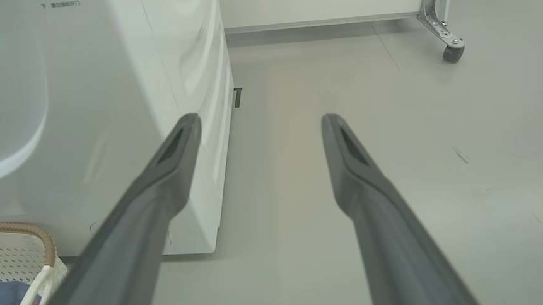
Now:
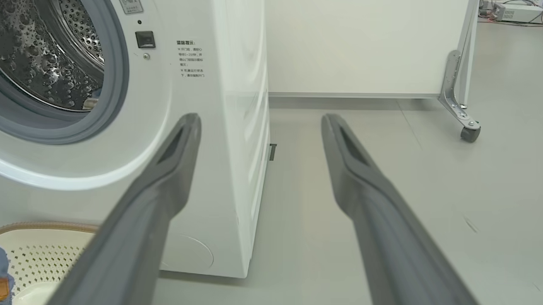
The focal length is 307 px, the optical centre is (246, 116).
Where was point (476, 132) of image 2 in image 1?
[460, 50]
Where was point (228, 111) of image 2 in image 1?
[138, 57]
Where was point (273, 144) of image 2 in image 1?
[237, 88]
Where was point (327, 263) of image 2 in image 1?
[306, 221]
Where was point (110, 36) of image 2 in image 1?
out of view
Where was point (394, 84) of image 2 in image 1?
[368, 5]
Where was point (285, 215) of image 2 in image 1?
[255, 170]
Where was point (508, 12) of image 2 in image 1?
out of view
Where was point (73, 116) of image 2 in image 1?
out of view
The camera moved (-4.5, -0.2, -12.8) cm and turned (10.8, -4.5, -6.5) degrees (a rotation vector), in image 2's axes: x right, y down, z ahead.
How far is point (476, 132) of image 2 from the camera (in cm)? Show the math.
In image 1: (460, 50)
Lens distortion: too large to triangulate
Estimated depth ≈ 92.8 cm
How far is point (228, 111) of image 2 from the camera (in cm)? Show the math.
In image 1: (138, 57)
Lens distortion: small
Without the rotation = (138, 57) rotated by (-10.8, 4.5, 6.5) degrees = (170, 106)
Disparity in x = 170 − 228 = -58 px
Pixels from centre = 170 − 246 = -76 px
Depth = (focal length × move right − pixels from centre × move ahead) ÷ disparity = (307 × (-4.5) − (-76) × (-12.8)) ÷ (-58) = (-1381.5 − 972.8) ÷ (-58) = -2354.3 ÷ (-58) = 40.6 cm
